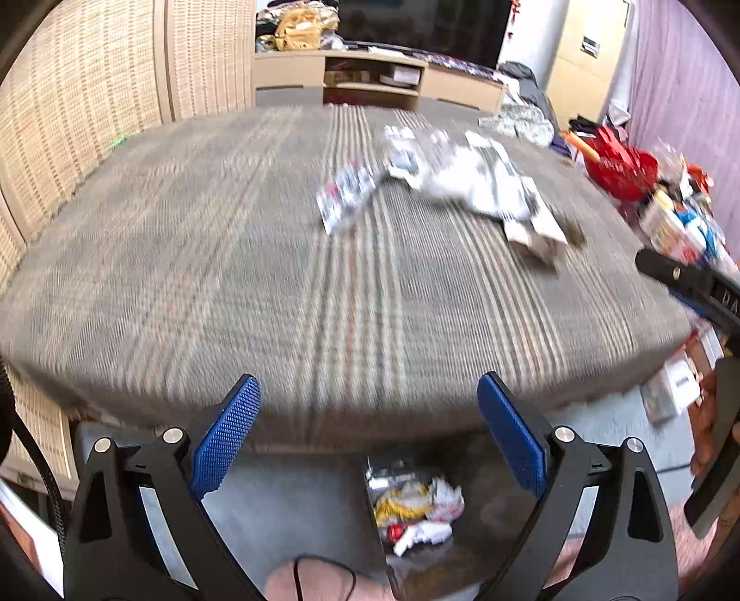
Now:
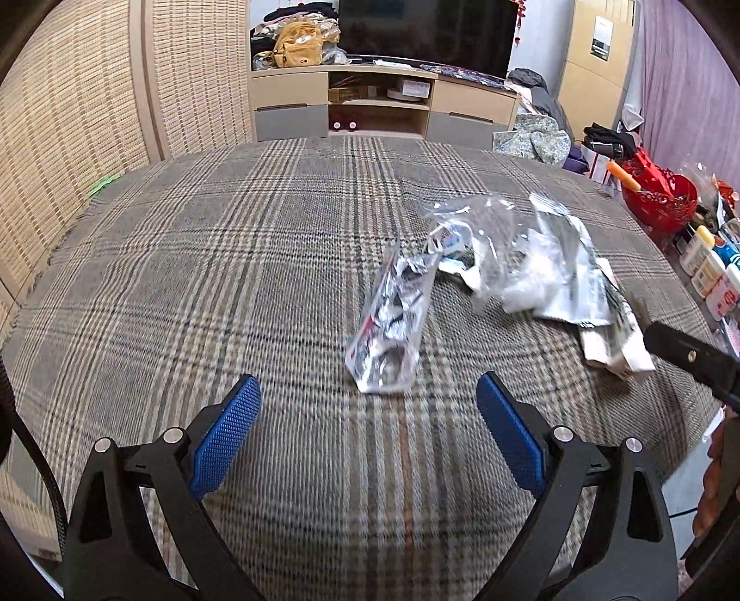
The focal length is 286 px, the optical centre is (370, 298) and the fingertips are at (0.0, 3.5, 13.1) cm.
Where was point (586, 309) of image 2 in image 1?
[508, 207]
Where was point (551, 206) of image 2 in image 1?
[485, 143]
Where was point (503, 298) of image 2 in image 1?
[435, 189]
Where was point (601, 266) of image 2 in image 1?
[522, 181]
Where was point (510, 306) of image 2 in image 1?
[440, 195]
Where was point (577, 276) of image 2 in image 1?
[496, 181]
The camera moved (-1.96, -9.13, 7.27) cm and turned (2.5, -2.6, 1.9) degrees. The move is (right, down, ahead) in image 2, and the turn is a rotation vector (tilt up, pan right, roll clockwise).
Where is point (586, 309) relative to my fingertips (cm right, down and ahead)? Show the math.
Match in image 1: (508, 207)
Lens distortion: too large to triangulate
Depth by eye ≈ 17.0 cm
Right of the camera ≈ 16.2 cm
Down from the camera ≈ 0.9 cm
Offset = (right, down, depth) − fingertips = (16.2, 0.9, 17.0) − (0.0, 3.5, 13.1) = (16.2, -2.6, 3.9) cm
If I closed now, would that point be between the fingertips? no
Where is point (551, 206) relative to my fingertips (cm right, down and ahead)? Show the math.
Match in image 1: (485, 143)
Lens distortion: too large to triangulate
Depth by eye ≈ 20.0 cm
Right of the camera ≈ 15.5 cm
Down from the camera ≈ -7.8 cm
Offset = (right, down, depth) − fingertips = (15.5, -7.8, 20.0) − (0.0, 3.5, 13.1) = (15.5, -11.3, 6.9) cm
If I closed now, would that point be between the fingertips? no
